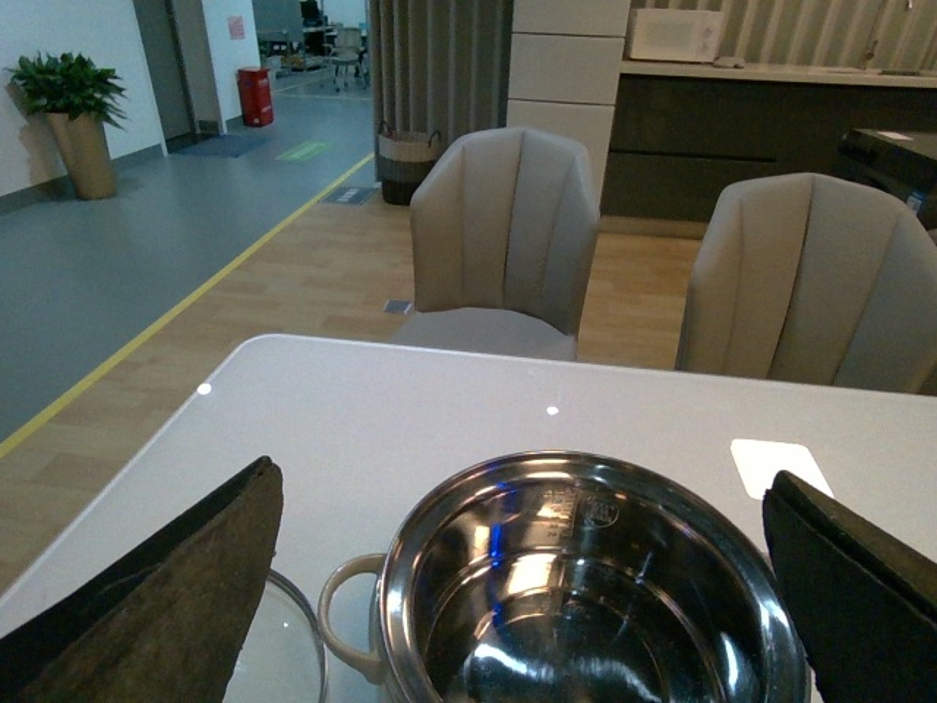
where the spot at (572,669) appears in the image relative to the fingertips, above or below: below
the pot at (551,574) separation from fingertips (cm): 36.5
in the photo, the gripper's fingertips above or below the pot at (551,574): above
